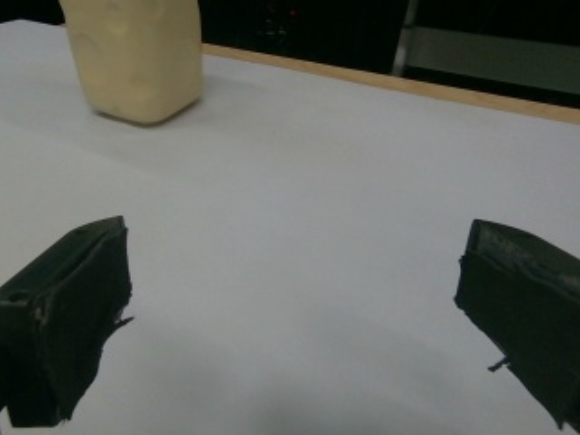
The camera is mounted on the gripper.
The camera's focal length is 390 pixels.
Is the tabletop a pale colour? Yes, it is pale.
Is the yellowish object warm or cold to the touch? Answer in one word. Unknown
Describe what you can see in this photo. Two dark gripper fingers with ragged edges reach in from the left and right over a pale tabletop. A yellowish object with dents in its side stands on the table at the upper left, with its top cut off by the frame. A wood-coloured edge runs along the back of the table, and the background beyond it is mostly dark.
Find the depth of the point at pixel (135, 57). approx. 27.1 cm
